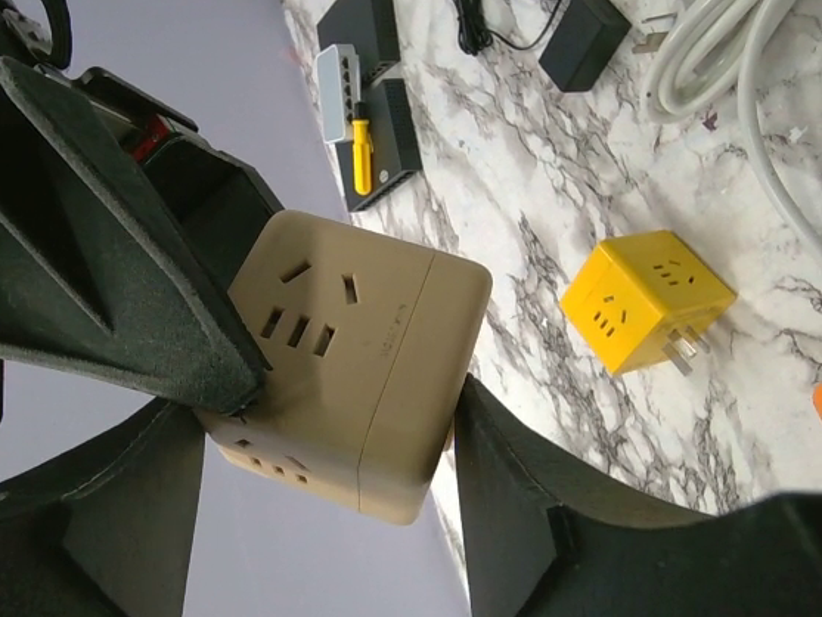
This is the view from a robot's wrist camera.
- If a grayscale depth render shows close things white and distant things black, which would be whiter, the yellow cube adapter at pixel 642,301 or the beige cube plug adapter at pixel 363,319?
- The beige cube plug adapter
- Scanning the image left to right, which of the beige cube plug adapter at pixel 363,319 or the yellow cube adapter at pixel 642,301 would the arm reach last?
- The yellow cube adapter
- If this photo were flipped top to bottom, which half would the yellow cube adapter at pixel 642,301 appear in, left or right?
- Right
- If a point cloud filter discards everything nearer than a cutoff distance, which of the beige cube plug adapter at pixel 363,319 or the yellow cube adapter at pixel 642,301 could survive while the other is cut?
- The yellow cube adapter
